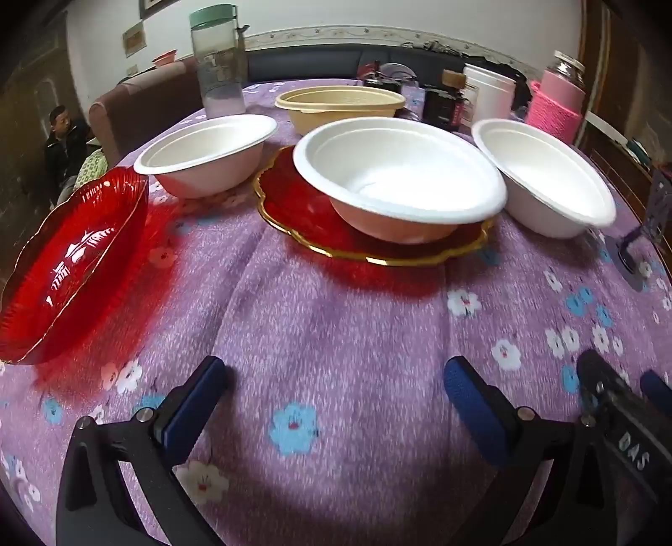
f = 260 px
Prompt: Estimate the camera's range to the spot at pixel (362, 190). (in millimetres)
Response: 171

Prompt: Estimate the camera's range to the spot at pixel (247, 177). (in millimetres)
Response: 194

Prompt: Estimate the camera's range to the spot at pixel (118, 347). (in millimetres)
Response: 111

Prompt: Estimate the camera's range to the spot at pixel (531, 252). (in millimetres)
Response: 149

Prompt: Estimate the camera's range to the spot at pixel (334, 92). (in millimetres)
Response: 270

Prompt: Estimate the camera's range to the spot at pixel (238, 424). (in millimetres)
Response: 96

